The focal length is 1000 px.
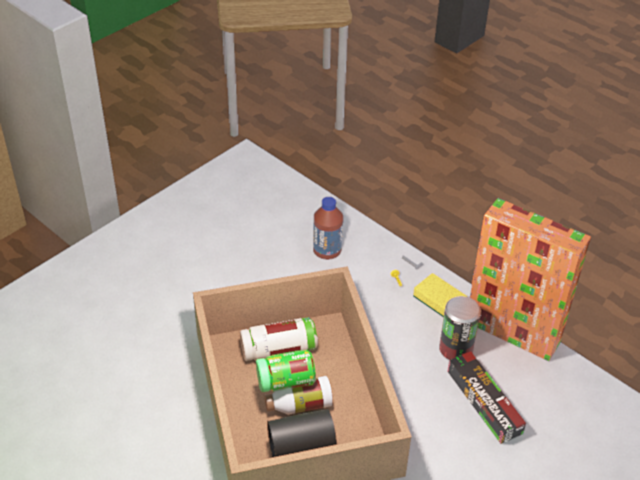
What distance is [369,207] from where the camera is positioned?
10.931 feet

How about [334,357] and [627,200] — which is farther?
[627,200]

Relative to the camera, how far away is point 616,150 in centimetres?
356.9

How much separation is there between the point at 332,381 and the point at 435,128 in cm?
192.7

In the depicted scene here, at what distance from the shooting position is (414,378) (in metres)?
1.888

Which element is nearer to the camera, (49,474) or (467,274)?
(49,474)

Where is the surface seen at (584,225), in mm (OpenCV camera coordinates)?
(867, -48, 3289)

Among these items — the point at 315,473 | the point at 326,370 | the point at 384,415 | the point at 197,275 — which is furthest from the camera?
the point at 197,275

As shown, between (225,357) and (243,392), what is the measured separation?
9.0 centimetres

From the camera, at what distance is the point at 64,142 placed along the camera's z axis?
9.167 ft

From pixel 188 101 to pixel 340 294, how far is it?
6.381ft

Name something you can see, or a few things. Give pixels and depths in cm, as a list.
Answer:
- bottle (327, 230): 204.5 cm

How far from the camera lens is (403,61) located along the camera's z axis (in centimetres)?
393.6

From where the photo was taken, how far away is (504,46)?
402.3cm

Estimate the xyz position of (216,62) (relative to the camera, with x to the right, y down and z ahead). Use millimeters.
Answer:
(-403, -691, 3907)

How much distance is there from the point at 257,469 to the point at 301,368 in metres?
0.219

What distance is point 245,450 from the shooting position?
176.4cm

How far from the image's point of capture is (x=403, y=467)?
1713 mm
